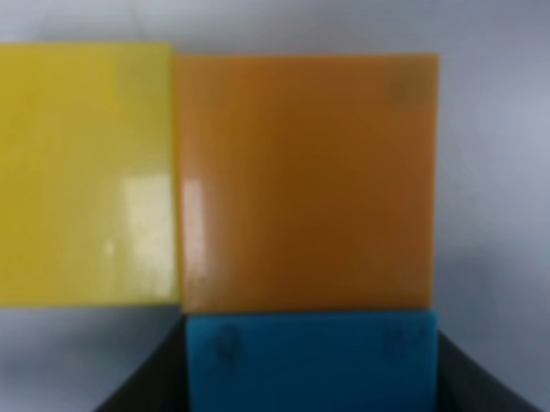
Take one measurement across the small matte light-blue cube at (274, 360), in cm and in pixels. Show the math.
Real size: about 4.3 cm
Opposite edges: (187, 360), (436, 360)
Size in pixels = 436 - 187 = 249 px
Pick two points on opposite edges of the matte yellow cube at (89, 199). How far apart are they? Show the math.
Real size: about 4.7 cm
Opposite edges: (89, 43), (89, 305)
Size in pixels = 305 - 43 = 262 px
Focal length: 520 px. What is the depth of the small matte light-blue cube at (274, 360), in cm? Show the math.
Depth = focal length * real size / size in pixels = 520 * 4.3 / 249 = 9.0 cm
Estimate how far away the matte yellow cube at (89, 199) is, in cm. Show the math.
Depth = focal length * real size / size in pixels = 520 * 4.7 / 262 = 9.3 cm
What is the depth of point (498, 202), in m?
0.112
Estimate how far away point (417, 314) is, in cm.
9.0
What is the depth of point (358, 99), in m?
0.086
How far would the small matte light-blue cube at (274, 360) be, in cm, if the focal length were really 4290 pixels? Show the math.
Depth = focal length * real size / size in pixels = 4290 * 4.3 / 249 = 74.1 cm
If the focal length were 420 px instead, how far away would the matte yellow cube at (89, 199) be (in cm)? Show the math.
Depth = focal length * real size / size in pixels = 420 * 4.7 / 262 = 7.5 cm
